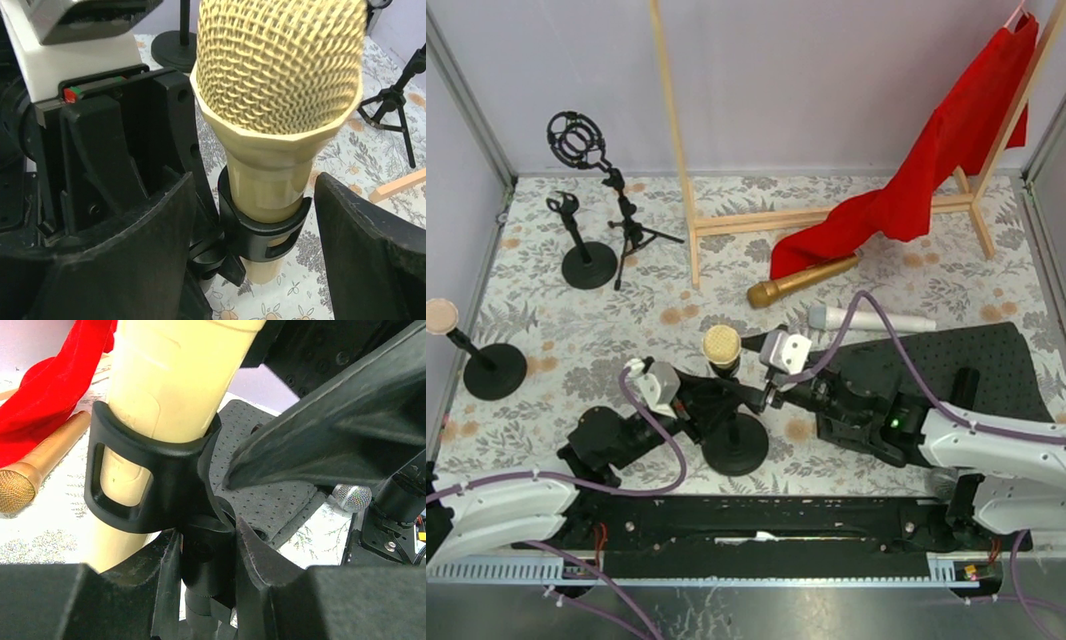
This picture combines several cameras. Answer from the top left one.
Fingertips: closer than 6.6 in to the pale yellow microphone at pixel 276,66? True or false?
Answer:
true
